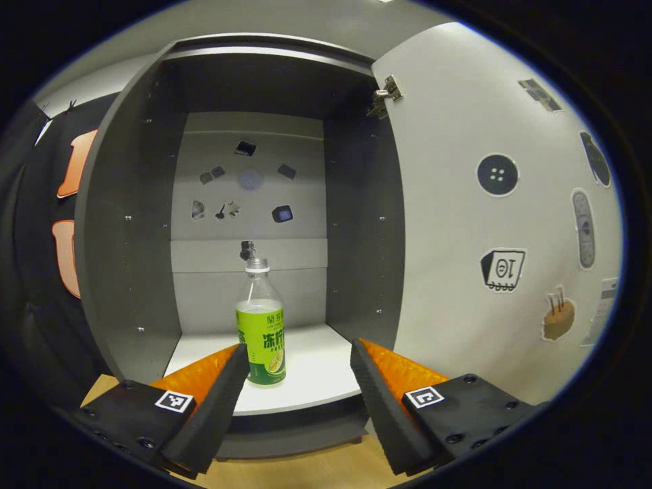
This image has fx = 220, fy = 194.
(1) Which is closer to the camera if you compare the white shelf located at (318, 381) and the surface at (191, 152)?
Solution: The white shelf located at (318, 381)
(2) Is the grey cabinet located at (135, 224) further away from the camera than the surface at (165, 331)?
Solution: No
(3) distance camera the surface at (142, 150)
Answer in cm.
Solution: 19.6cm
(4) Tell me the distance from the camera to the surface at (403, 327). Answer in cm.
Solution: 26.4cm
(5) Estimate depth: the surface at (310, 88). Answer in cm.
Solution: 34.8cm
